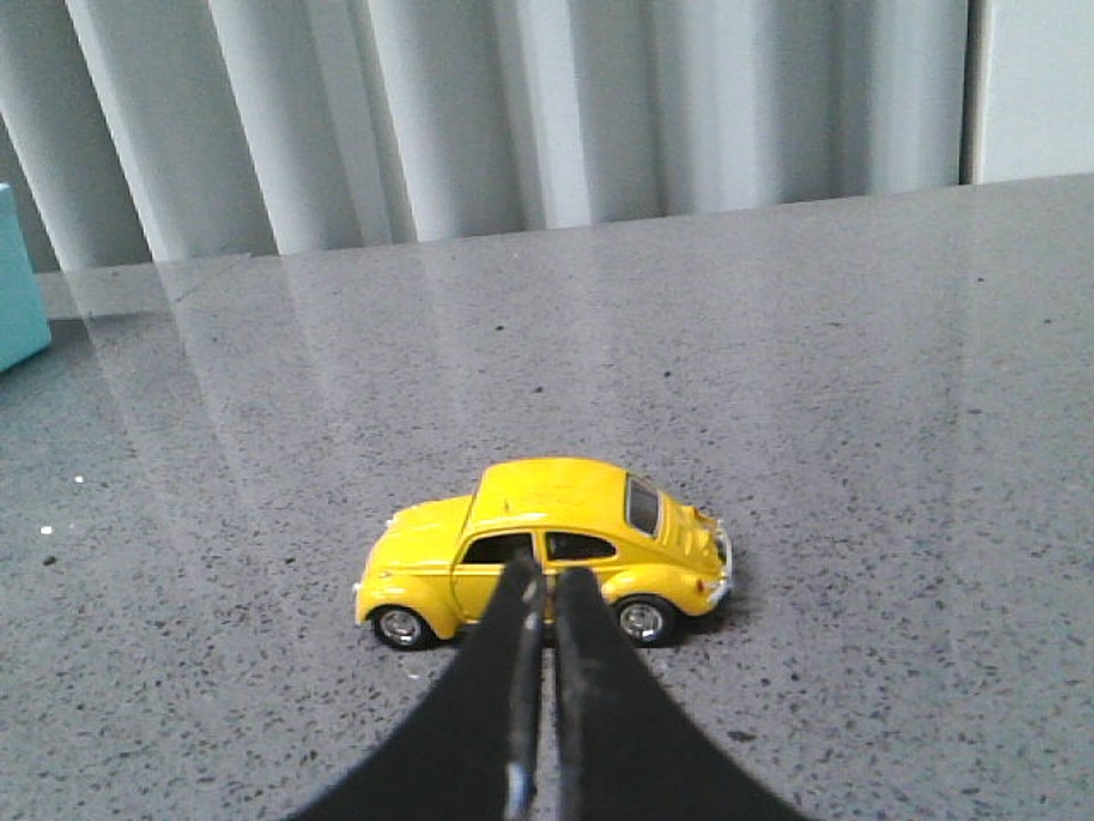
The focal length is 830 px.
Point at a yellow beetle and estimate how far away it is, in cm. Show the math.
Location: (568, 512)
Opposite edges: (369, 554), (730, 549)
Apparent span = √((730 − 369)² + (554 − 549)²) = 361 px
Real span ≈ 10.5 cm
Distance = focal length × real span ÷ apparent span = 830 × 10.5 ÷ 361 = 24.1 cm
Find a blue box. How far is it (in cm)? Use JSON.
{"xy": [24, 332], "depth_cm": 52.5}
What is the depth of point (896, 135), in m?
0.60
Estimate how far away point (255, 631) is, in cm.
25.7
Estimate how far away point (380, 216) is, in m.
0.69
